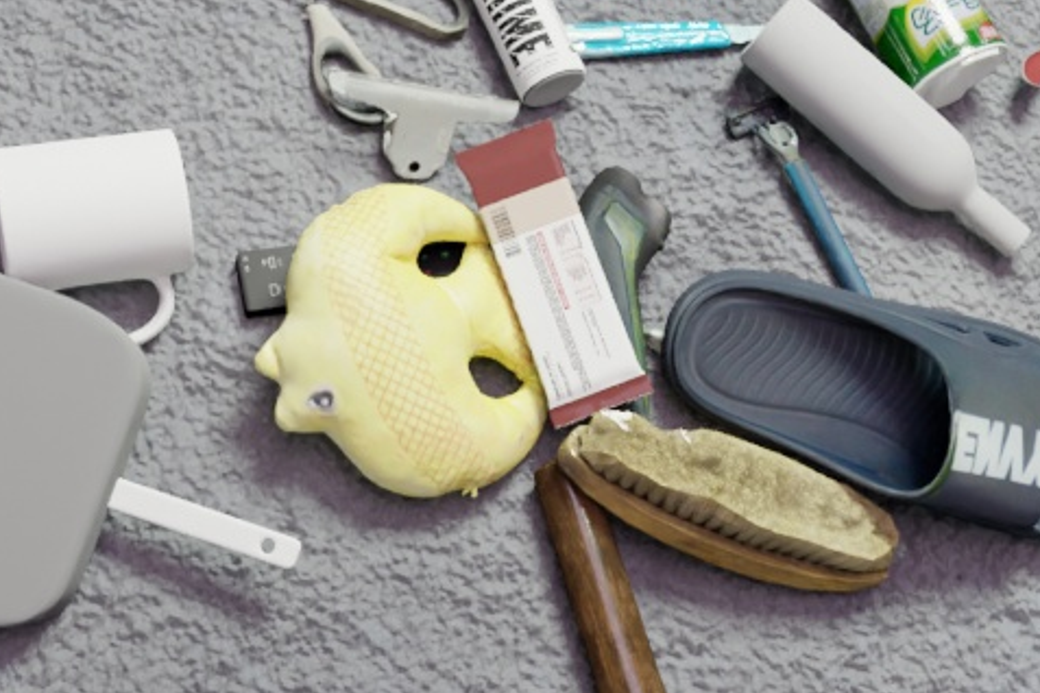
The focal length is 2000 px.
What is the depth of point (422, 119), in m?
1.081
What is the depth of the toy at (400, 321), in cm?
103.5
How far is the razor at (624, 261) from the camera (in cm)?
108.6
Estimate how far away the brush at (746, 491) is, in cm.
104.8
